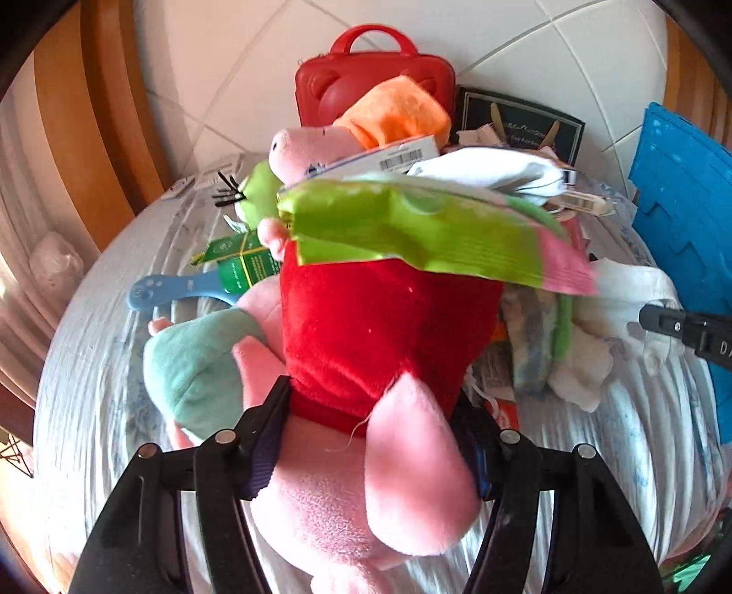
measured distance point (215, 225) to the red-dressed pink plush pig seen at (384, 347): 49 cm
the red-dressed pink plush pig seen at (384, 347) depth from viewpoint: 9 cm
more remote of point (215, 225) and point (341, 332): point (215, 225)
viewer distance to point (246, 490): 6 cm
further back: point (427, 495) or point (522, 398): point (522, 398)
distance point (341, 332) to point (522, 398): 22 cm
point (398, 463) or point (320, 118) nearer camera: point (398, 463)
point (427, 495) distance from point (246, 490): 5 cm
